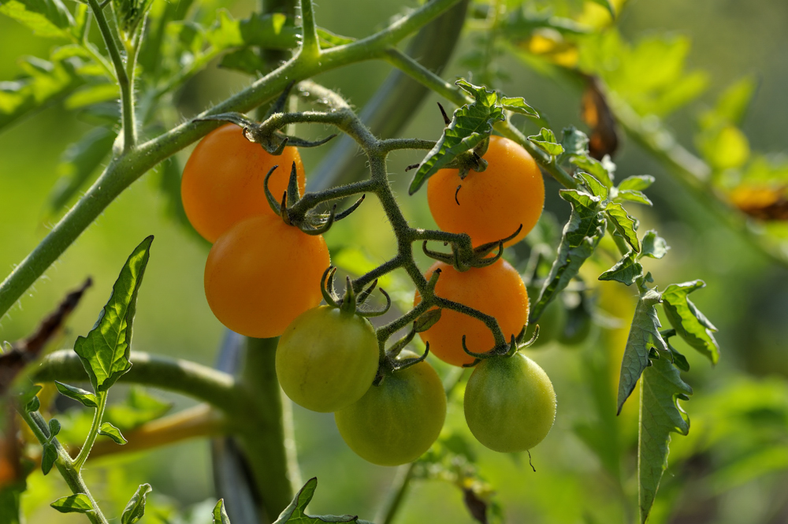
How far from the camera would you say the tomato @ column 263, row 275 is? It's about 9.0 inches away.
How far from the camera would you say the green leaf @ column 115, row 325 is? It's about 9.0 inches away.
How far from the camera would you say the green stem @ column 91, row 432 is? It's about 9.3 inches away.
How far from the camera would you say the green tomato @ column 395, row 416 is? It's about 9.2 inches away.
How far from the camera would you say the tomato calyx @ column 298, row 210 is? It's about 9.2 inches away.
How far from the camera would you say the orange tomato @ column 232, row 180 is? It's about 9.5 inches away.
